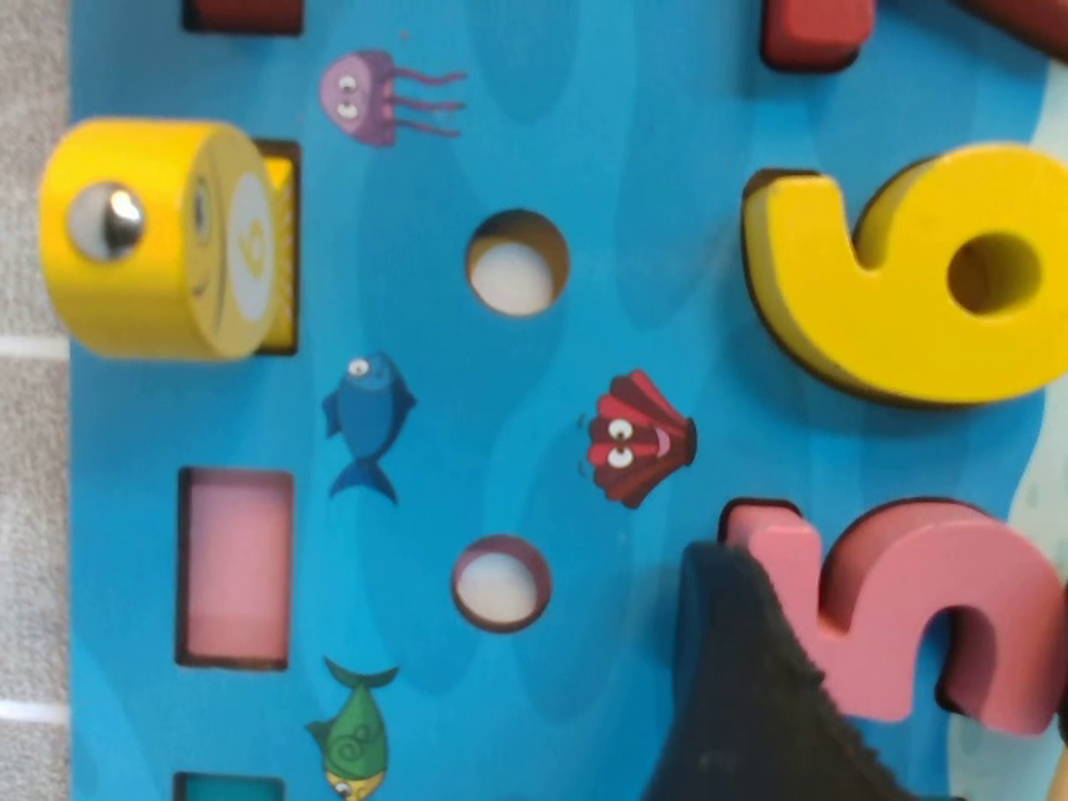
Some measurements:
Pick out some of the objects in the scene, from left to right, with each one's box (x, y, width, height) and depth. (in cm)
1. yellow wooden fish block: [40, 118, 254, 242]; 8.5 cm
2. blue wooden puzzle board: [72, 0, 996, 801]; 11.8 cm
3. red wooden block: [726, 501, 342, 235]; 11.3 cm
4. yellow wooden fish block: [744, 144, 324, 260]; 11.8 cm

